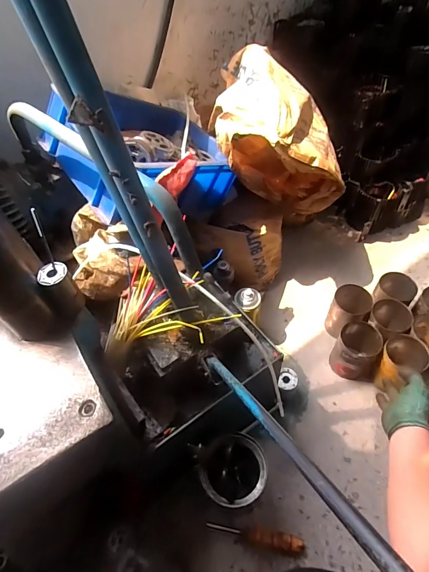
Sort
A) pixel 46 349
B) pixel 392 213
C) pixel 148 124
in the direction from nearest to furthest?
pixel 46 349 < pixel 148 124 < pixel 392 213

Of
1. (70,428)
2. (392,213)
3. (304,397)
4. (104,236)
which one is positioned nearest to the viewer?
(70,428)

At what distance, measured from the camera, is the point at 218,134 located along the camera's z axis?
2.546 ft

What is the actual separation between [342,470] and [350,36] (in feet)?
3.839

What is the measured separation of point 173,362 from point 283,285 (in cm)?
58.6

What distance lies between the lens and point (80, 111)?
0.998 feet

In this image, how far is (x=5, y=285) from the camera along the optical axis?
1.369 feet

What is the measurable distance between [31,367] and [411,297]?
82.9 cm

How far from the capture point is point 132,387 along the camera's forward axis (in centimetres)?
61.9

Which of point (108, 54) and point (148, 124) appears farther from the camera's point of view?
point (148, 124)

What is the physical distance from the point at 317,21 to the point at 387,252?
0.746 meters

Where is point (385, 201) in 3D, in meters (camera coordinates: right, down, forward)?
(0.513, -0.254, 1.043)

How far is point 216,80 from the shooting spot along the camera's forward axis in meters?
1.074

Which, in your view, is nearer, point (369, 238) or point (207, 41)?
point (207, 41)

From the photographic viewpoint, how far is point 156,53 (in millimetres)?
915

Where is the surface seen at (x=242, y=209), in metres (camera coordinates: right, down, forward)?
(0.078, -0.215, 0.976)

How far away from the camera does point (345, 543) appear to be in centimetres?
65.7

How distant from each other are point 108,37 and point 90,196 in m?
0.429

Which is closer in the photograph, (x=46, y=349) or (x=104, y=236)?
(x=46, y=349)

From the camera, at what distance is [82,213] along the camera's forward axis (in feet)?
2.236

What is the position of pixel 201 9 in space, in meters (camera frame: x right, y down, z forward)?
(-0.035, -0.727, 0.916)

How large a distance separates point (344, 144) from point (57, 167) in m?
0.793

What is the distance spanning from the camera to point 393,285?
0.877 metres
